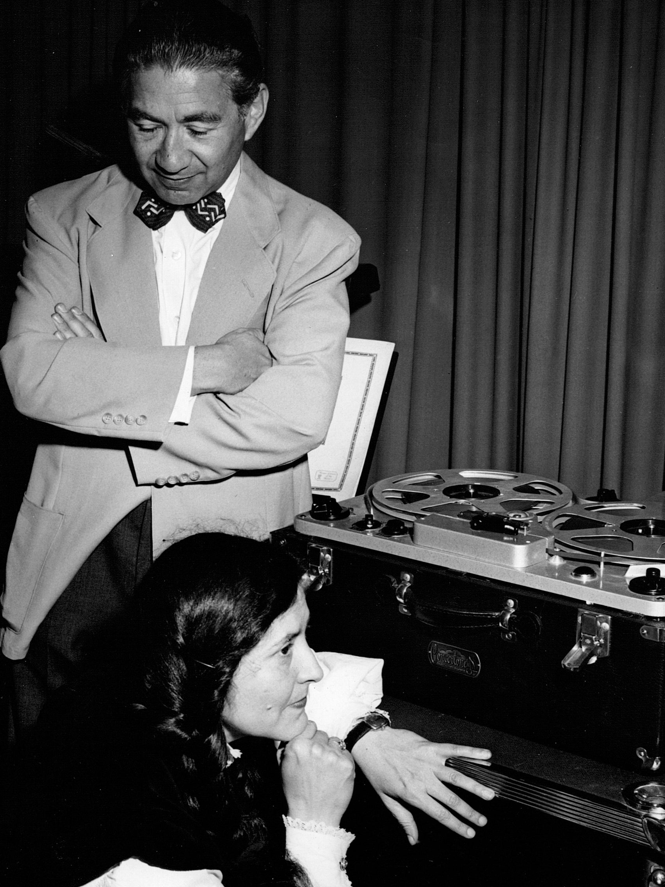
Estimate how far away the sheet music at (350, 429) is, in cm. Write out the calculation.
Opposite edges: (370, 339), (327, 495)
Real span ~ 37.0 cm
Span in pixels = sqrt((370 - 327)**2 + (495 - 339)**2) = 162 px
Focal length ~ 1060 px
Depth = focal length * real span / span in pixels = 1060 * 37.0 / 162 = 242.1 cm
